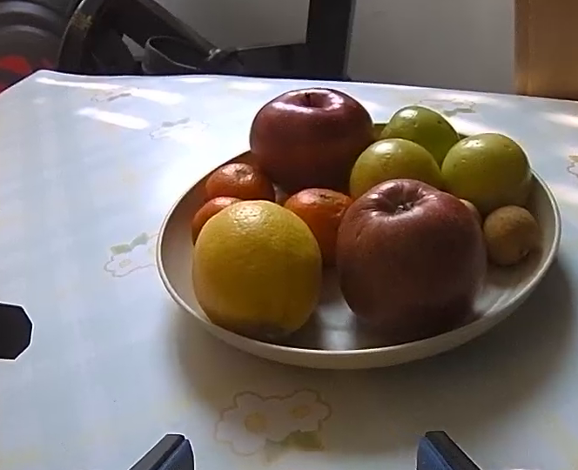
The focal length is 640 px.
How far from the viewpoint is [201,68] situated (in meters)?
0.780

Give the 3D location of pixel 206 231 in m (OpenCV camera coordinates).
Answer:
(-0.035, -0.001, 0.277)

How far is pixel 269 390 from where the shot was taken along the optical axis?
266mm

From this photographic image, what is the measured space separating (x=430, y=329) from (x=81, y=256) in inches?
8.47

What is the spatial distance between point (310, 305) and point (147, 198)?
189 mm

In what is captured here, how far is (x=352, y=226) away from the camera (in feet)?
0.862

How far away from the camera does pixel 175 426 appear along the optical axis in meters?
0.256

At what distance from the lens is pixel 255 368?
10.94 inches

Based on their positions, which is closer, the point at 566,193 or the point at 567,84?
the point at 566,193

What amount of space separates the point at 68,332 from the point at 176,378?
74 millimetres

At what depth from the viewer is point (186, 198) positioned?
1.158ft

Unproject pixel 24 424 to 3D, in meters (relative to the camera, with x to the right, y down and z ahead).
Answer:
(-0.119, 0.083, 0.266)

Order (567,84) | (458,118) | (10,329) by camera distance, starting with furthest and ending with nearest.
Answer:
1. (567,84)
2. (458,118)
3. (10,329)

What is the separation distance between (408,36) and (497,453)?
1031mm

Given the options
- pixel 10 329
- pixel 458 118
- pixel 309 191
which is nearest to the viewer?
pixel 10 329

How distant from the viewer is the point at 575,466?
20.9cm

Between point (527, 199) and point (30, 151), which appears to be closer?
point (527, 199)

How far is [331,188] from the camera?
1.157 ft

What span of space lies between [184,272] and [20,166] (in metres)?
0.258

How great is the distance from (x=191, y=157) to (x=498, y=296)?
0.820 ft

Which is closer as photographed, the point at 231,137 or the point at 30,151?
the point at 231,137

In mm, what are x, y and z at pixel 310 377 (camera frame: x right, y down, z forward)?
(9, 60, 269)

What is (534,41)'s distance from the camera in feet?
1.619
